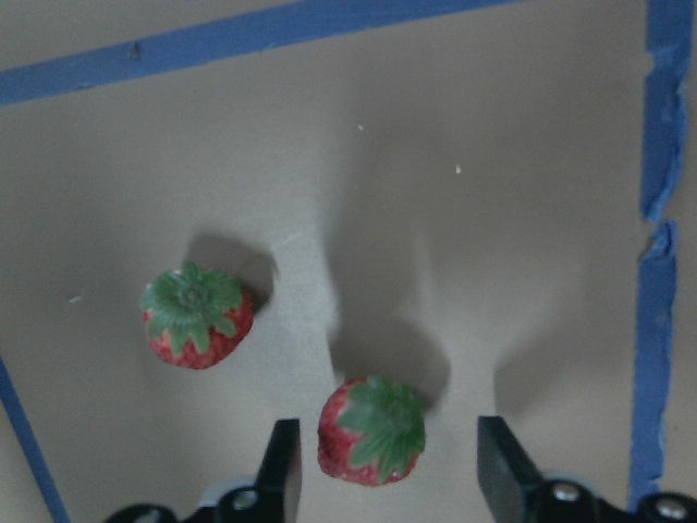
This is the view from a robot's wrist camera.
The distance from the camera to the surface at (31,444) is 8.4 inches.
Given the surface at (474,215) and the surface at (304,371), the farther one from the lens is the surface at (304,371).
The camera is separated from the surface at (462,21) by 4.9 inches.
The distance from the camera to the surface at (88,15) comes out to 5.7 inches.
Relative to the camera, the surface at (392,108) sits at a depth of 5.3 inches.
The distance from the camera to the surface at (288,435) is 5.7 inches.
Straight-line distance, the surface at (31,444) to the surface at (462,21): 9.1 inches.
